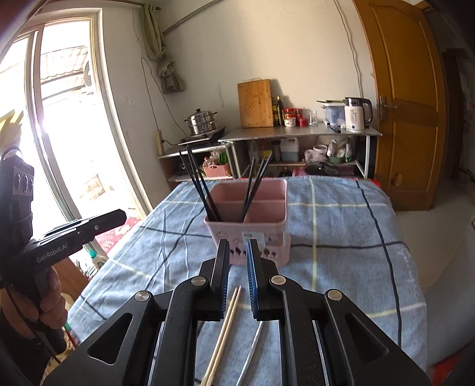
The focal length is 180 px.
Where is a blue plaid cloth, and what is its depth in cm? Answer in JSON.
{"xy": [341, 252], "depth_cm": 31.7}
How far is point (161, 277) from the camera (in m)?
0.356
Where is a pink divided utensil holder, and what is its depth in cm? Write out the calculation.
Location: (252, 234)
Opposite edges: (206, 225), (287, 221)
Apparent size = sqrt((287 - 206)^2 + (225 - 221)^2) = 81 px
Physical size ≈ 14.3 cm
Depth = focal length * physical size / apparent size = 180 * 14.3 / 81 = 31.8 cm
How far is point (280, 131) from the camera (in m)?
1.283
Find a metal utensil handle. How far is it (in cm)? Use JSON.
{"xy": [252, 350], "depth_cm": 20.2}
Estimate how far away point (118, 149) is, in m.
1.263
